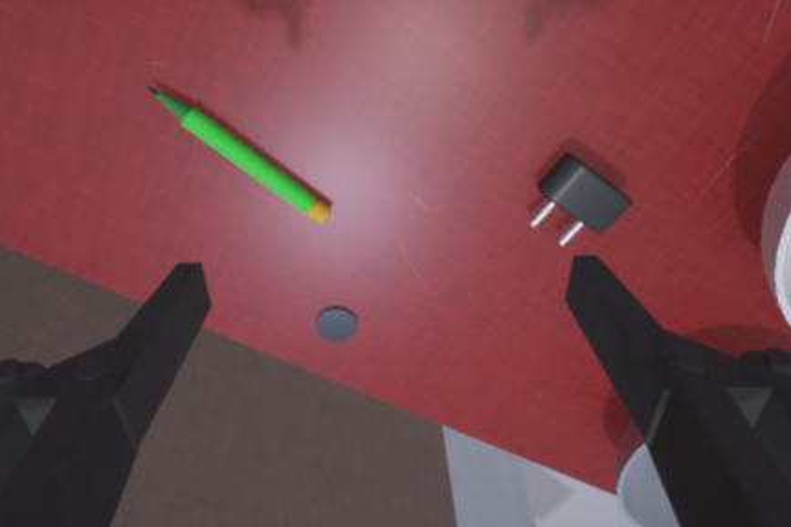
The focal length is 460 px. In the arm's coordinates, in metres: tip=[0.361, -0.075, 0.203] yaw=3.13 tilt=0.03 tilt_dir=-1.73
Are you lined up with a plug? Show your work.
Plug: at (580, 197)
Where the gripper would land: (383, 143)
Offset right in the picture ≈ 0.090 m
Offset up in the picture ≈ -0.023 m
Picture right, in the arm's axes = (cos(yaw), sin(yaw)) = (cos(3.13), sin(3.13)) = (-1.000, 0.012)
Picture up, in the arm's axes = (-sin(yaw), cos(yaw)) = (-0.012, -1.000)
Move = offset right × picture right + offset up × picture up = 0.090 × (-1.000, 0.012) + (-0.023) × (-0.012, -1.000) = (-0.090, 0.024) m
New position = tip + move = (0.361, -0.075) + (-0.090, 0.024) = (0.271, -0.051) m
Length of the move = √((-0.090)² + 0.024²) = 0.093 m
Lined up (within 0.02 m)? 0.093 ≥ 0.02, so no
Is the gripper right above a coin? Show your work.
Coin: at (336, 324)
Where the gripper would land: (383, 143)
Offset right in the picture ≈ -0.028 m
Offset up in the picture ≈ -0.105 m
Picture right, in the arm's axes = (cos(yaw), sin(yaw)) = (cos(3.13), sin(3.13)) = (-1.000, 0.012)
Picture up, in the arm's axes = (-sin(yaw), cos(yaw)) = (-0.012, -1.000)
Move = offset right × picture right + offset up × picture up = -0.028 × (-1.000, 0.012) + (-0.105) × (-0.012, -1.000) = (0.029, 0.105) m
New position = tip + move = (0.361, -0.075) + (0.029, 0.105) = (0.390, 0.030) m
Length of the move = √(0.029² + 0.105²) = 0.109 m
Lined up (within 0.02 m)? 0.109 ≥ 0.02, so no
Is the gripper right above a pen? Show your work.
Pen: at (246, 158)
Where the gripper would land: (383, 143)
Offset right in the picture ≈ -0.063 m
Offset up in the picture ≈ -0.004 m
Picture right, in the arm's axes = (cos(yaw), sin(yaw)) = (cos(3.13), sin(3.13)) = (-1.000, 0.012)
Picture up, in the arm's axes = (-sin(yaw), cos(yaw)) = (-0.012, -1.000)
Move = offset right × picture right + offset up × picture up = -0.063 × (-1.000, 0.012) + (-0.004) × (-0.012, -1.000) = (0.063, 0.003) m
New position = tip + move = (0.361, -0.075) + (0.063, 0.003) = (0.424, -0.072) m
Length of the move = √(0.063² + 0.003²) = 0.063 m
Lined up (within 0.02 m)? 0.063 ≥ 0.02, so no
